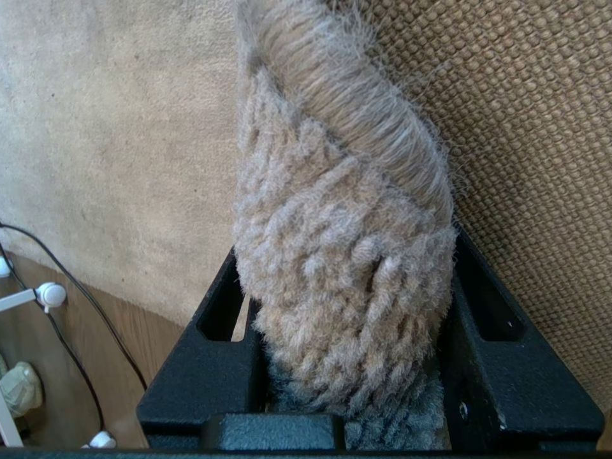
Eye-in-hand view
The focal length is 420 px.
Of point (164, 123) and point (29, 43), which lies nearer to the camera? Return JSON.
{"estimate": "point (164, 123)"}
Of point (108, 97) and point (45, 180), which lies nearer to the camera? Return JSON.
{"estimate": "point (108, 97)"}
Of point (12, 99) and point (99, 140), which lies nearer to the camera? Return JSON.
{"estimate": "point (99, 140)"}
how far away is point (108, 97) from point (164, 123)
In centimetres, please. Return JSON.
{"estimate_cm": 11.4}
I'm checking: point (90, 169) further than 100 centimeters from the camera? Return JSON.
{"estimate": false}
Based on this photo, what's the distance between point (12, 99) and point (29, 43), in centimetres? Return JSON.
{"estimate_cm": 13.4}
